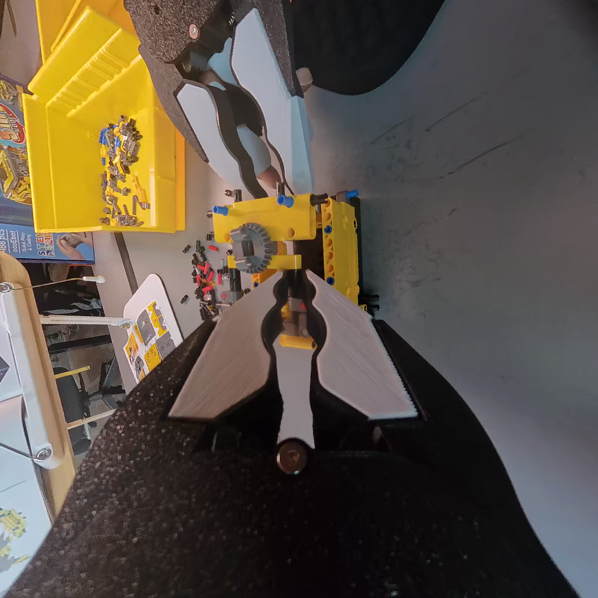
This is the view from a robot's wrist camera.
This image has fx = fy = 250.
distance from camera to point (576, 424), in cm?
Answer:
15.3 cm.
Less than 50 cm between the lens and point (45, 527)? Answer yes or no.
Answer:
Yes.
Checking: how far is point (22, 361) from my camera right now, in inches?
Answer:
10.5 in.
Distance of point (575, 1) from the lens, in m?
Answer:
0.139 m.
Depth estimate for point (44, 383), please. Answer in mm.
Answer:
276 mm.
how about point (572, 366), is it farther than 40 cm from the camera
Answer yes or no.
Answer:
No.
